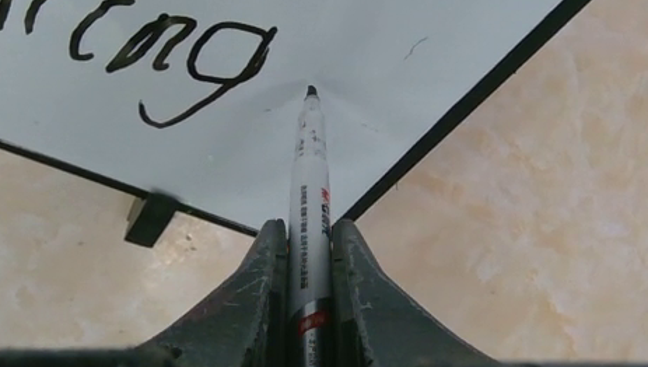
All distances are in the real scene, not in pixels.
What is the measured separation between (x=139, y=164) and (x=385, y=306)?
176 mm

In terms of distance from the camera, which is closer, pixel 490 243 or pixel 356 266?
pixel 356 266

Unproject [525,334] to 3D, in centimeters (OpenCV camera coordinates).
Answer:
(12.0, 8.9, 36.3)

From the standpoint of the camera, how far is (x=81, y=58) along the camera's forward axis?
19.6 centimetres

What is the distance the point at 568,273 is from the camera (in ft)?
1.191

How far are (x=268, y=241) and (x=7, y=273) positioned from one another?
8.15 inches

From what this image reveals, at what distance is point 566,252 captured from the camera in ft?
1.178

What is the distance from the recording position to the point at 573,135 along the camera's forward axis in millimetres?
343

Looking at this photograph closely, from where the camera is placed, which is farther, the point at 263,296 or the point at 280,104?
the point at 280,104

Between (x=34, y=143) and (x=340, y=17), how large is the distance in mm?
138

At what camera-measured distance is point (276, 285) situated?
0.098 meters

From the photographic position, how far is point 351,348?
7.5 centimetres

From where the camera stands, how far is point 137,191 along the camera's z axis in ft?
0.843

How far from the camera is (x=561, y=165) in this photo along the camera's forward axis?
0.346 meters

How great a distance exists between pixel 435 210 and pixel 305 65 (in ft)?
0.534

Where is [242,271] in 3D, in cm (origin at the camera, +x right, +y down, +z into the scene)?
(-1.4, 1.5, 10.4)

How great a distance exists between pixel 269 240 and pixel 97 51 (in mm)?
111

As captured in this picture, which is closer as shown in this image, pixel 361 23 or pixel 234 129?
pixel 361 23

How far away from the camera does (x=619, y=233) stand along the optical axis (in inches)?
14.47

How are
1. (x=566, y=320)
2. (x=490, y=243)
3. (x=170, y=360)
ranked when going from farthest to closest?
(x=566, y=320), (x=490, y=243), (x=170, y=360)

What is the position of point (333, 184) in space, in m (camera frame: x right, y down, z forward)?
(0.004, 0.000, 0.242)

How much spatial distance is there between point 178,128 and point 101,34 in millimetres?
47

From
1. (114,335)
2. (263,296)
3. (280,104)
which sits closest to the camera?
(263,296)
